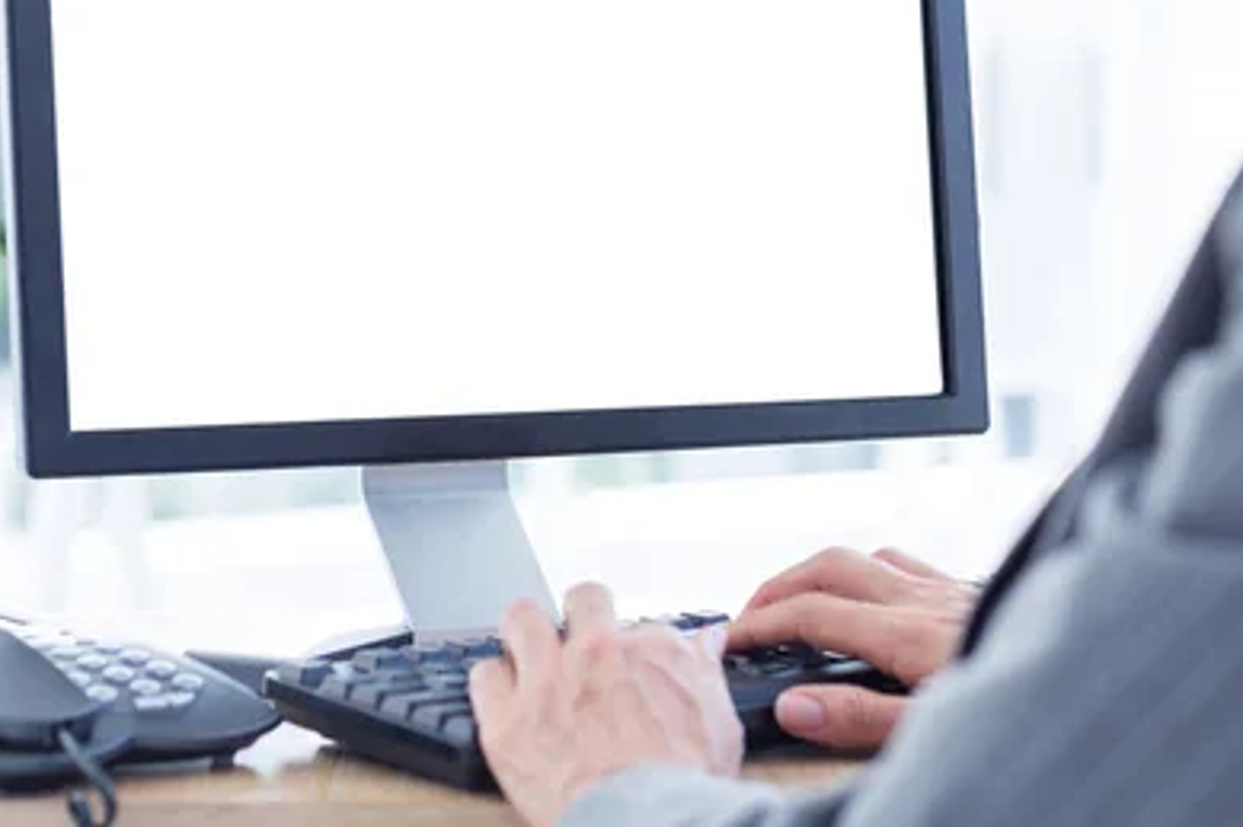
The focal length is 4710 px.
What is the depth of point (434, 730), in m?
2.08
